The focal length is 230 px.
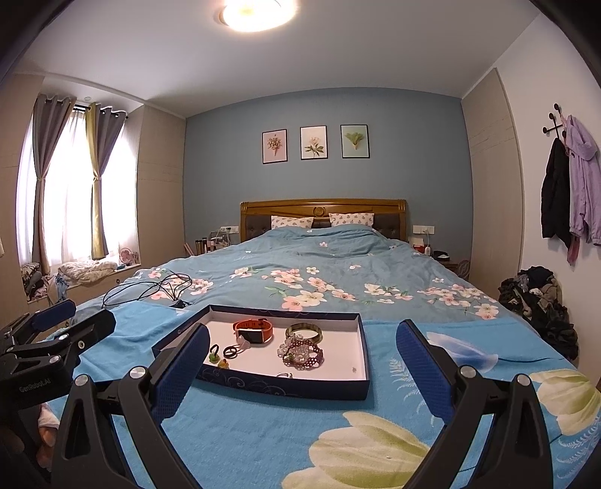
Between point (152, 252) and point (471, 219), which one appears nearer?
point (471, 219)

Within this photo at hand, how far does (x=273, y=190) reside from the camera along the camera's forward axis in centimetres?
250.9

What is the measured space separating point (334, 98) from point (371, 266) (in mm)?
2087

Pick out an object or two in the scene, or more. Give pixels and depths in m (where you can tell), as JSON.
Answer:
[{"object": "shallow dark-blue tray", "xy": [286, 388], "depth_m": 0.236}, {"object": "greenish bangle", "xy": [304, 331]}, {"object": "orange smartwatch", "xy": [255, 331], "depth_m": 0.355}]

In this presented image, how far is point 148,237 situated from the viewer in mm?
2244

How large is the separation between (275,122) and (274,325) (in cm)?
260.3

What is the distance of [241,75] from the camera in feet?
5.810

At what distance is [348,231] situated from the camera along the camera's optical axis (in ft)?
6.643

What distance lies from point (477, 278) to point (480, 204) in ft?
2.646

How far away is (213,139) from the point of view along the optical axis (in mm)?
2538

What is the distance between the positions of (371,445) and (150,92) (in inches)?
119.13

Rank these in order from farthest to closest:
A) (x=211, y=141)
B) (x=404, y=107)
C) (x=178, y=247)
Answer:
(x=178, y=247), (x=211, y=141), (x=404, y=107)

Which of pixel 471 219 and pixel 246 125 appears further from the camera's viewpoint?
pixel 246 125

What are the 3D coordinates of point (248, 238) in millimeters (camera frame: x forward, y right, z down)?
(2546, -593, -249)

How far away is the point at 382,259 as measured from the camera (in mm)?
1345

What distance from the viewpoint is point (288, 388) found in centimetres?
23.6

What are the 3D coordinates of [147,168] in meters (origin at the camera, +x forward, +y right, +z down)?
(2.076, -1.780, -1.059)

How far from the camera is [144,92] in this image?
5.129ft
